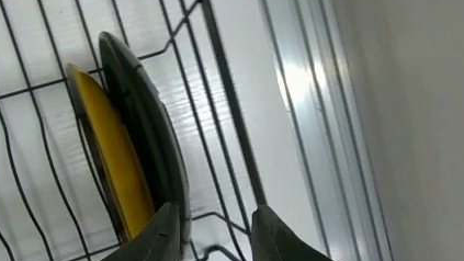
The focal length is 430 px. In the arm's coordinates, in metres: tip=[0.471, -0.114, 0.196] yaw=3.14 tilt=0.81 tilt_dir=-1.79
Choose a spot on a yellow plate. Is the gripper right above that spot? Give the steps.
Yellow plate: at (129, 191)
Spot straight below the gripper: (188, 185)
Gap right in the picture ~ -0.028 m
Gap up in the picture ~ -0.002 m
Picture right, in the arm's axes = (cos(yaw), sin(yaw)) = (cos(3.14), sin(3.14)) = (-1.000, 0.002)
Picture up, in the arm's axes = (-sin(yaw), cos(yaw)) = (-0.002, -1.000)
Move = gap right * picture right + gap up * picture up = -0.028 * (-1.000, 0.002) + (-0.002) * (-0.002, -1.000) = (0.028, 0.002) m
Goal = tip + move = (0.471, -0.114) + (0.028, 0.002) = (0.499, -0.112) m
Length of the move = sqrt(0.028**2 + 0.002**2) = 0.028 m
Lined up (within 0.02 m)? 0.028 >= 0.02, so no
